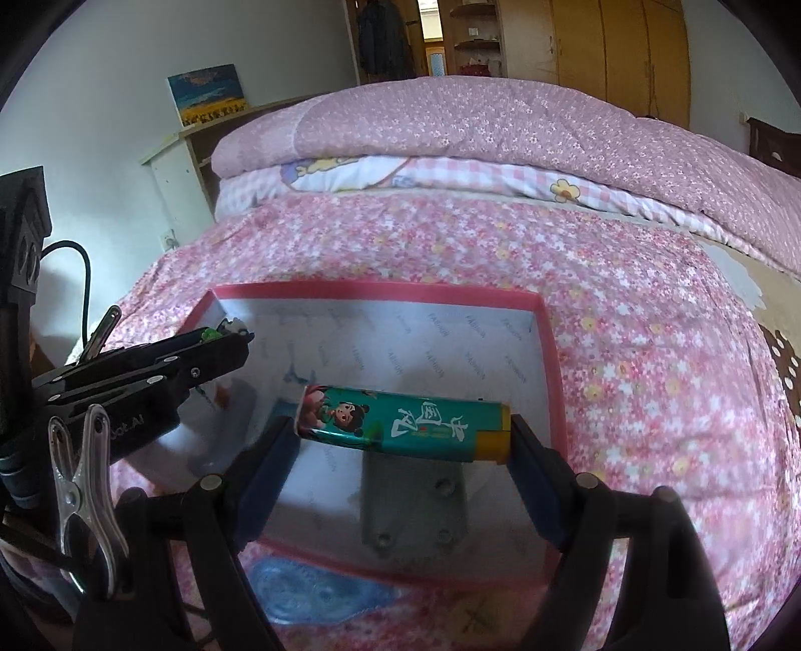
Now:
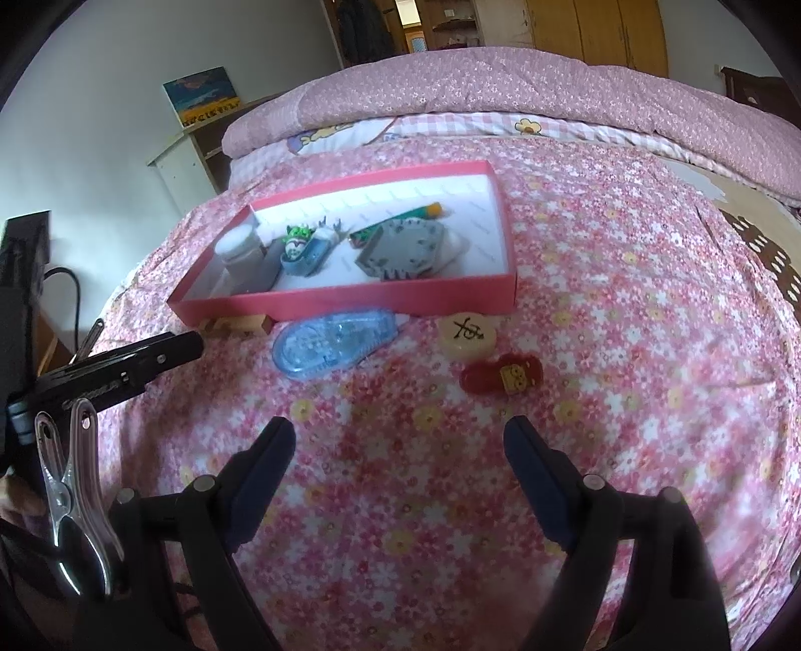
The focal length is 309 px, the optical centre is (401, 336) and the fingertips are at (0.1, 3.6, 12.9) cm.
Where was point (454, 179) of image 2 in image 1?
[489, 312]
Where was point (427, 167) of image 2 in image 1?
[454, 289]
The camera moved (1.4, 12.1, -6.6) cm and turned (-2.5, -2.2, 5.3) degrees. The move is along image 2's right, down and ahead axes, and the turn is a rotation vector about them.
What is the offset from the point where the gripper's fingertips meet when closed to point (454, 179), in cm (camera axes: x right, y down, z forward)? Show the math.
Same point in image 1: (489, 312)
Lens distortion: too large to triangulate
Estimated depth ≈ 27.0 cm
Right of the camera ≈ 5.2 cm
Down from the camera ≈ -15.3 cm
Offset = (right, down, depth) - fingertips = (5.2, -15.3, 27.0) - (0.1, 3.6, 12.9) = (5.1, -18.9, 14.1) cm
Would closing now pinch that exact spot? no
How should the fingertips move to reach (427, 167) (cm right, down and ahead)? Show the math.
Same point in image 1: (454, 289)
Lens distortion: too large to triangulate
Estimated depth ≈ 26.9 cm
Right of the camera ≈ 2.6 cm
Down from the camera ≈ -16.6 cm
Offset = (right, down, depth) - fingertips = (2.6, -16.6, 26.9) - (0.1, 3.6, 12.9) = (2.5, -20.2, 14.0) cm
Would closing now pinch that exact spot? no
